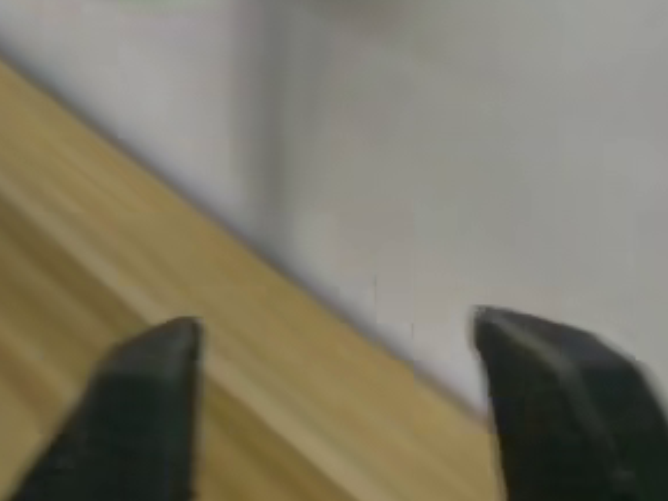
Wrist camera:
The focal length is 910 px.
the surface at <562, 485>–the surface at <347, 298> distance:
11 inches
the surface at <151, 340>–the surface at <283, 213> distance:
11 inches
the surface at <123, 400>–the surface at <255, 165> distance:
12 inches
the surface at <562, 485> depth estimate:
3 inches
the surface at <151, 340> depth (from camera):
4 inches
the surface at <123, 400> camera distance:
3 inches
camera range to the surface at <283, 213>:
14 inches
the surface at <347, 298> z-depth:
14 inches
